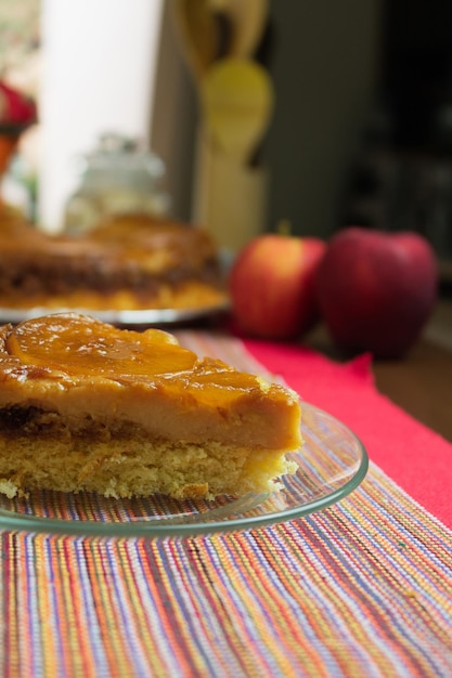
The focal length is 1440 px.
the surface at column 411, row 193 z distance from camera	113.8 centimeters.
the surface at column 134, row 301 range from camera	84.4 centimeters.
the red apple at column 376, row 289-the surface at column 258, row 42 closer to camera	The red apple at column 376, row 289.
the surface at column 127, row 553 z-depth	54.3 centimeters.
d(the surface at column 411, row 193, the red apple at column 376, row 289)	33.3 centimeters.
